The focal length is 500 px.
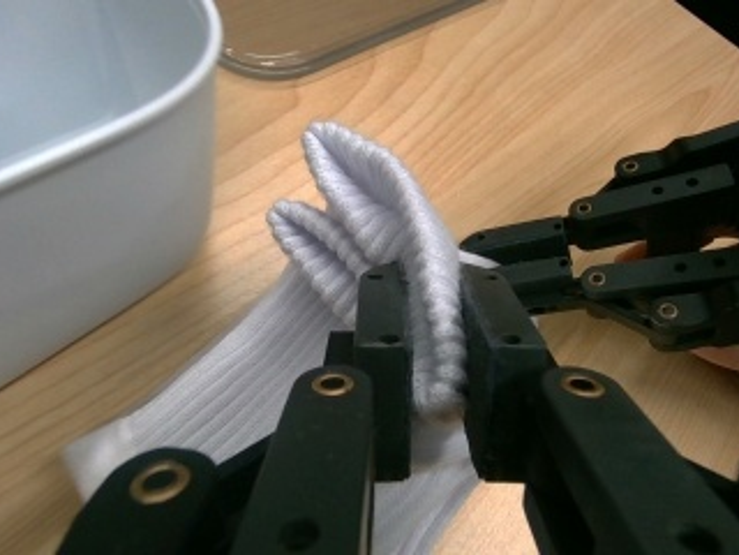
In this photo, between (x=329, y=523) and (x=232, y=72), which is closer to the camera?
(x=329, y=523)

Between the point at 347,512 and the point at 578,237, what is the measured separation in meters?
0.218

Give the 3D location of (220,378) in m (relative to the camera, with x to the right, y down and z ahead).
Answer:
(-0.069, 0.046, 0.232)

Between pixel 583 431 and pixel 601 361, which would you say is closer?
pixel 583 431

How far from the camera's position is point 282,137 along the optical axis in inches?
12.67

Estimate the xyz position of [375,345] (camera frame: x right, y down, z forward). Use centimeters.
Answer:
(0.1, 1.1, 8.2)

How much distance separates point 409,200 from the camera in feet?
0.488

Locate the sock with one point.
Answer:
(398,232)

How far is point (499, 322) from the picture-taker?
0.291 ft

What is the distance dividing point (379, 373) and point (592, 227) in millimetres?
186

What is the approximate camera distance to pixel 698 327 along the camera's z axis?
185 mm

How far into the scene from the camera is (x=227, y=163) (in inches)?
11.90

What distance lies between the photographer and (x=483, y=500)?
24.4 cm

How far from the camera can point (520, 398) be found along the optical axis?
81 millimetres

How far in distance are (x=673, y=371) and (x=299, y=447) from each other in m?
0.315

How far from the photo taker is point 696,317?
0.605 feet

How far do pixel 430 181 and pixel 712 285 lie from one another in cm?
18.2

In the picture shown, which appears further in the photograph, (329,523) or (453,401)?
(453,401)
